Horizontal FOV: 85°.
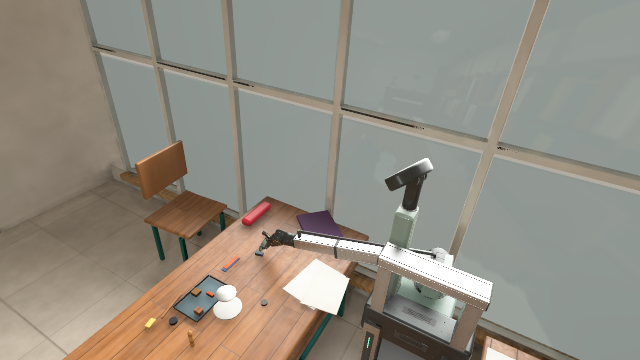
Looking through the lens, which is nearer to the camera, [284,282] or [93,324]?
[284,282]

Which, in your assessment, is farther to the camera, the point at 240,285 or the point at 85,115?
the point at 85,115

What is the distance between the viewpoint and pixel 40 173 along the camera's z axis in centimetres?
339.6

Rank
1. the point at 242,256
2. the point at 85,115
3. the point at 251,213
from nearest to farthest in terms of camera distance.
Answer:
the point at 242,256 < the point at 251,213 < the point at 85,115

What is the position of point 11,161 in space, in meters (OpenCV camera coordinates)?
(-2.771, -0.166, 3.157)

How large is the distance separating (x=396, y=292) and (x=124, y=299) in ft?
7.175

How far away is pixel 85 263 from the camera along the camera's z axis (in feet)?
9.828

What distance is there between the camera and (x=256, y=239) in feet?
7.410

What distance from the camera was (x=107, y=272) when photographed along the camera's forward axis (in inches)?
115.24

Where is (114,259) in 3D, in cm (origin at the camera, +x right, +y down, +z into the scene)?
(-178.4, 69.0, 305.1)

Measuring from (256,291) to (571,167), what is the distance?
5.583ft

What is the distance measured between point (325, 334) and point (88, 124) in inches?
125.06

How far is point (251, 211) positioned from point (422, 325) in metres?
1.352

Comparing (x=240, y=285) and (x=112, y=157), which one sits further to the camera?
(x=112, y=157)

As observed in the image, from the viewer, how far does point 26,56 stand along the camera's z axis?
301.9 cm

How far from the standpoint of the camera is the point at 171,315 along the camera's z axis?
1759mm

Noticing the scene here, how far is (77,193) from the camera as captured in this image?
3.776 metres

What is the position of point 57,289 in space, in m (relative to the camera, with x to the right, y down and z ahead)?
(-2.060, 0.859, 2.758)

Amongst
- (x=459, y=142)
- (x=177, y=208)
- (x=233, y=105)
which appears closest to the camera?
(x=459, y=142)

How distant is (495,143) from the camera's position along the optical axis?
5.913ft

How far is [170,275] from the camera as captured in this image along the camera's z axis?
1973mm

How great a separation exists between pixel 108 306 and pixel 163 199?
1339mm

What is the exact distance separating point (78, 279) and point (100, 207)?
0.996 metres
